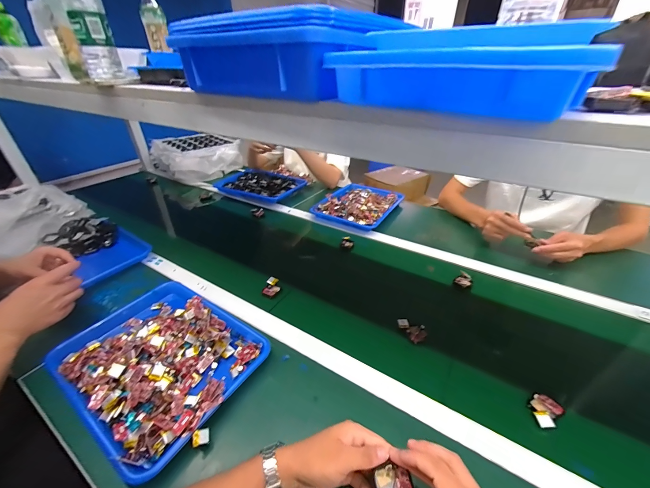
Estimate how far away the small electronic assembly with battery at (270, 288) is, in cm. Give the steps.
Opposite edges: (277, 278), (267, 297)
Actual size ~ 5.0 cm
Size in pixels = sqrt((277 - 267)**2 + (297 - 278)**2) = 21 px
Focal length ~ 270 px
Distance = focal length * actual size / size in pixels = 270 * 5.0 / 21 = 64.3 cm
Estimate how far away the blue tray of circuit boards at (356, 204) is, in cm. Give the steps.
Opposite edges: (309, 211), (403, 195)
Actual size ~ 35.0 cm
Size in pixels = sqrt((403 - 309)**2 + (211 - 195)**2) = 95 px
Distance = focal length * actual size / size in pixels = 270 * 35.0 / 95 = 99.5 cm
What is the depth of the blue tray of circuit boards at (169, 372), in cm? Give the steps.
Opposite edges: (100, 446), (262, 335)
Actual size ~ 35.6 cm
Size in pixels = sqrt((262 - 100)**2 + (446 - 335)**2) = 196 px
Distance = focal length * actual size / size in pixels = 270 * 35.6 / 196 = 49.0 cm
